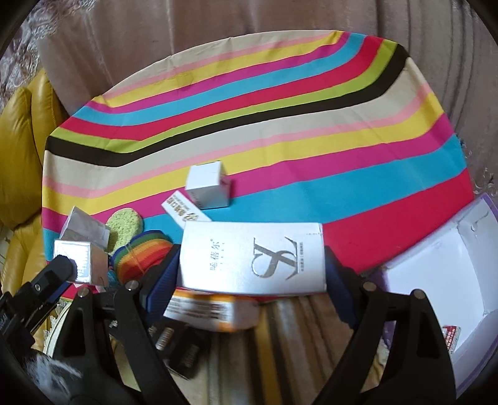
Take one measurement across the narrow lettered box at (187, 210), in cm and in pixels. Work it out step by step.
Real size ≈ 3.1 cm
Edge pixels: (175, 223), (194, 204)
Apparent size = √((194 − 175)² + (223 − 204)²) = 27 px
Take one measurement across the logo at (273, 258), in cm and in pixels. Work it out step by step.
Real size ≈ 2.4 cm
Edge pixels: (253, 258), (297, 258)
Apparent size = 297 − 253 = 44 px
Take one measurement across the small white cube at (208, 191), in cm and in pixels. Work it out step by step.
Real size ≈ 5.5 cm
Edge pixels: (205, 164), (210, 209)
Apparent size = √((210 − 205)² + (209 − 164)²) = 45 px
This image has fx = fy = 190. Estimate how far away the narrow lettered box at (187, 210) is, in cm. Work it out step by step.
Depth = focal length × real size ÷ apparent size = 190 × 3.1 ÷ 27 = 21.8 cm
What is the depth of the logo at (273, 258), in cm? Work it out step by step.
Depth = focal length × real size ÷ apparent size = 190 × 2.4 ÷ 44 = 10.4 cm
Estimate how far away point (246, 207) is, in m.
0.228
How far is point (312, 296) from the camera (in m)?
0.154
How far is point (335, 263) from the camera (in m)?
0.089
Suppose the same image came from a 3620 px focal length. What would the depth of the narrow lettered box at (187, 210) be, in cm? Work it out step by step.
Depth = focal length × real size ÷ apparent size = 3620 × 3.1 ÷ 27 = 415.6 cm
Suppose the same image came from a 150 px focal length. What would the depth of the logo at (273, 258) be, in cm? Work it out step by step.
Depth = focal length × real size ÷ apparent size = 150 × 2.4 ÷ 44 = 8.2 cm
